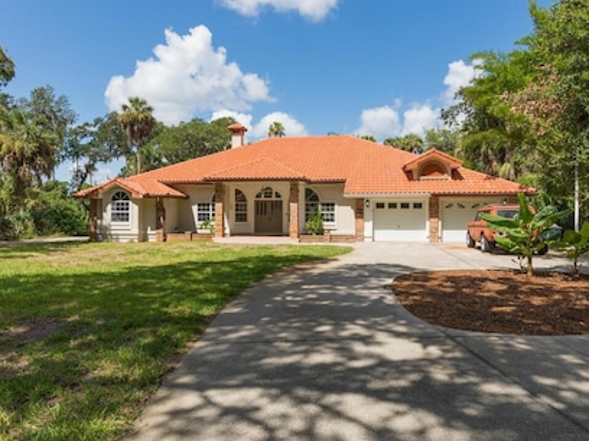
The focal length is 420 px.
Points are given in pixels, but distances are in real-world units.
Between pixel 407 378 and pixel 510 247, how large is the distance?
7176mm

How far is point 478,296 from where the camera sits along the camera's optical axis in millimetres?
7569

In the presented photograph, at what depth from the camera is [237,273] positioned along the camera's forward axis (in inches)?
415

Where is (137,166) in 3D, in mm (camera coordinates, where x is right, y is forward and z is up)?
(-14929, 39839, 5154)

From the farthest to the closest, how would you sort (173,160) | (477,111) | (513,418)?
1. (173,160)
2. (477,111)
3. (513,418)

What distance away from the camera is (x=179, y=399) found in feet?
11.6

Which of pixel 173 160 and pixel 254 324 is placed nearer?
pixel 254 324

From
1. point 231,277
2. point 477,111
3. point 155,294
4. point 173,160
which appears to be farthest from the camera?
point 173,160

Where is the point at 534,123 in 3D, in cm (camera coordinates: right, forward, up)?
(772, 1328, 313)

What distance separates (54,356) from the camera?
4.50 m

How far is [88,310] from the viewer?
21.5 ft

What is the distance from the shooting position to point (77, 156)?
4338 centimetres

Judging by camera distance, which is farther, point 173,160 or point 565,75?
point 173,160

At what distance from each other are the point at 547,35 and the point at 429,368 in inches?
381

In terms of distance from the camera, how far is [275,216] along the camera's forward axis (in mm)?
25326

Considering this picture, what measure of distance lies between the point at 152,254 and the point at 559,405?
47.5 feet

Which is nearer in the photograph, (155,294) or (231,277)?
(155,294)

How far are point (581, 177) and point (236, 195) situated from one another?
59.4ft

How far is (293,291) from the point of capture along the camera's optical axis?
26.9 ft

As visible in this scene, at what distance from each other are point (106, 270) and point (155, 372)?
810 cm

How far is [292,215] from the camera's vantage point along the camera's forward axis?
21.6 m

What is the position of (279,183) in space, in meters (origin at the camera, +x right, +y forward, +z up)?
(-0.82, 22.58, 1.99)

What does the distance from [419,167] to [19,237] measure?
25364mm
